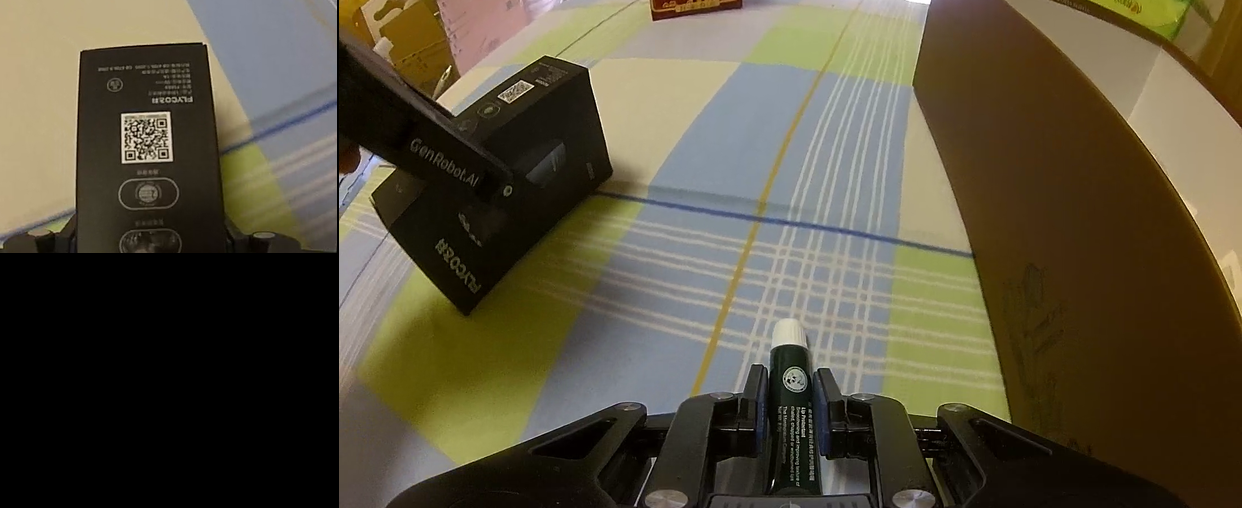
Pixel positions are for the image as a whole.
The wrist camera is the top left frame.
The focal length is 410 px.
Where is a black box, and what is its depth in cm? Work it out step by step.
Position in the image: (148, 162)
Opposite edges: (76, 187), (221, 184)
Apparent size = sqrt((221 - 76)^2 + (187 - 184)^2) = 145 px
Actual size ≈ 4.3 cm
Depth = focal length * actual size / apparent size = 410 * 4.3 / 145 = 12.2 cm
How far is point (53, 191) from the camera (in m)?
0.199
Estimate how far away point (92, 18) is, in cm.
23.9
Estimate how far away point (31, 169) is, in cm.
20.5
